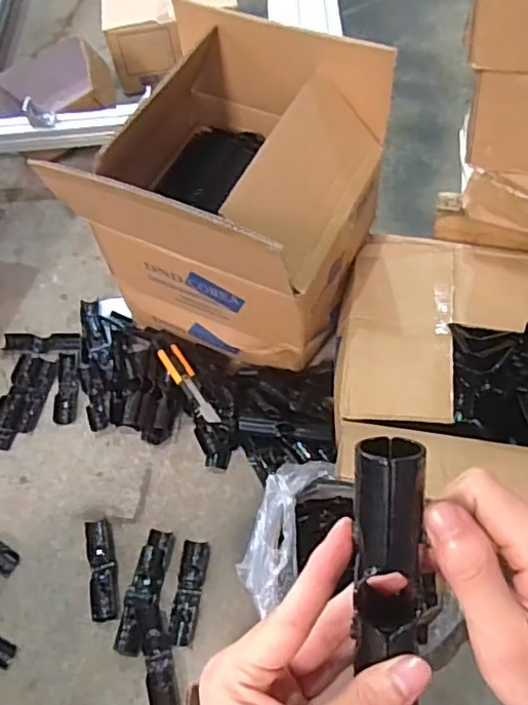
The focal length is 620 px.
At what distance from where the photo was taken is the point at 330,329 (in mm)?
925

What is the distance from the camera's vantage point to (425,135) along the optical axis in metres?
1.238

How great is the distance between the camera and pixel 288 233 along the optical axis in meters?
0.741

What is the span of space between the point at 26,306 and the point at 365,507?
0.957 meters

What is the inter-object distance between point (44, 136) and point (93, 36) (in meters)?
0.523

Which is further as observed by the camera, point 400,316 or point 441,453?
point 400,316

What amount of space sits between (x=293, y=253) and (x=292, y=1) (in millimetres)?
677

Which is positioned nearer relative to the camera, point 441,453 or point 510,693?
point 510,693

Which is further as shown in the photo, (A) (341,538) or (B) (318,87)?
(B) (318,87)

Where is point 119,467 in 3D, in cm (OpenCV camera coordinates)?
(-21.0, 16.8, 90.6)

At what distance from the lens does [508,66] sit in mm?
673

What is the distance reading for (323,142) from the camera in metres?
0.799

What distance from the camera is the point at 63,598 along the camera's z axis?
0.809 m

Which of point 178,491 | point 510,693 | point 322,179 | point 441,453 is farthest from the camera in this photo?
point 178,491

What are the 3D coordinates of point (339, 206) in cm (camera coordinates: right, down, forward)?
(9.6, -18.3, 79.6)

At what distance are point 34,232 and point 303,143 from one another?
62.2cm

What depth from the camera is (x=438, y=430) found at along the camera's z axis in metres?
0.747

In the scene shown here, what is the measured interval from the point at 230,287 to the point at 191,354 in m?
0.199

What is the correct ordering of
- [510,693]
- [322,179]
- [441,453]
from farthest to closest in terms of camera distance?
[322,179] > [441,453] > [510,693]

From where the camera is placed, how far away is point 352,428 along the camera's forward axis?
753 millimetres

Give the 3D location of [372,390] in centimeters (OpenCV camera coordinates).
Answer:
(13.8, 4.9, 78.5)

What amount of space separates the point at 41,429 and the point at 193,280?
1.147 feet

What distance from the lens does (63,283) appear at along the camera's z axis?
1102 millimetres
